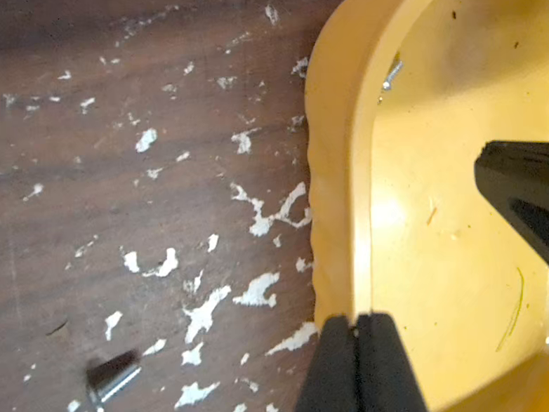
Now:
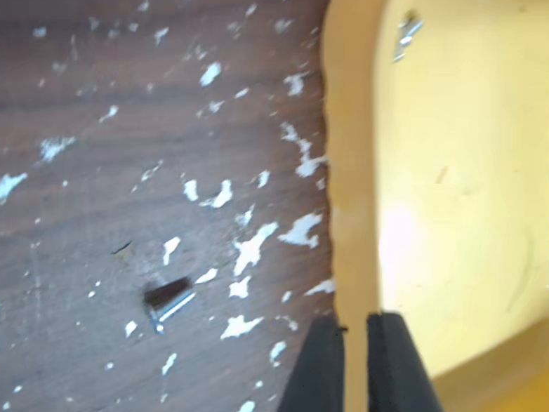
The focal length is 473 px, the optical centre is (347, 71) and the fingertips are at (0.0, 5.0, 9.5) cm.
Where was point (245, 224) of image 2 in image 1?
[195, 291]
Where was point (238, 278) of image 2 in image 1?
[190, 346]
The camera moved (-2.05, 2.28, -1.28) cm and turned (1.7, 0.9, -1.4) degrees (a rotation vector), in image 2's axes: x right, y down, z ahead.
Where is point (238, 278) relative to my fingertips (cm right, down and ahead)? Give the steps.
Same point in image 1: (190, 346)
Lens distortion: small
Corrected for the turn = (190, 346) rotated by (-1.7, -0.9, 1.4) degrees = (172, 363)
Disparity in y = 363 - 278 = 85 px
Pixels from centre = 363 - 71 = 292 px
Depth = (focal length * move down - pixels from centre * move ahead) / disparity = (473 * 2.28 - 292 * (-1.28)) / 85 = (1078.44 - (-373.76)) / 85 = 1452.2 / 85 = 17.1 cm
Right of the camera ~ -4.0 cm
Down from the camera ~ 7.0 cm
From the fingertips = (right, down, depth) - fingertips = (-4.0, 7.0, 17.1) - (0.0, 5.0, 9.5) = (-4.0, 2.0, 7.6) cm
Between the fingers? no
